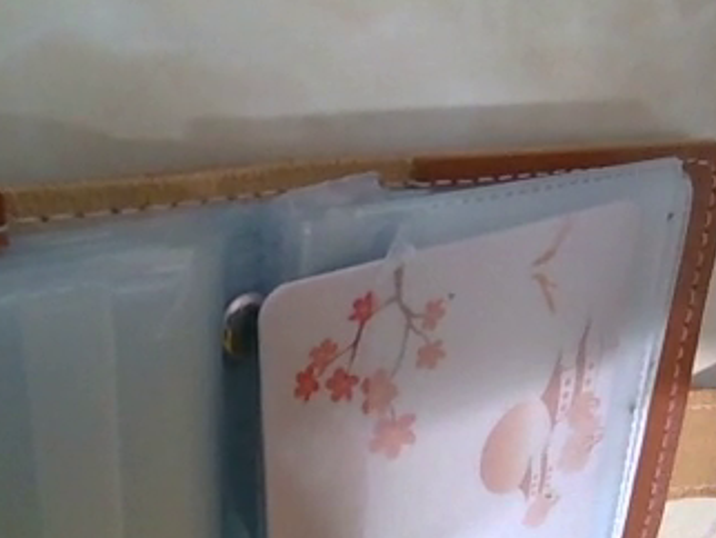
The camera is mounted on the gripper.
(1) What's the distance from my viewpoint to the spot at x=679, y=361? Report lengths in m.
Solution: 0.13 m
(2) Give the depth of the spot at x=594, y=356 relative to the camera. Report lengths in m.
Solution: 0.11 m
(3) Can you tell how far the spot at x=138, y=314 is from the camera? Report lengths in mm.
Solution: 73 mm
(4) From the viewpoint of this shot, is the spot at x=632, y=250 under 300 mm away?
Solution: Yep
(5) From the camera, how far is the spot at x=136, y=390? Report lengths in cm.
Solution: 7 cm
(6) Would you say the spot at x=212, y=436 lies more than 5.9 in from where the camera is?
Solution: Nope
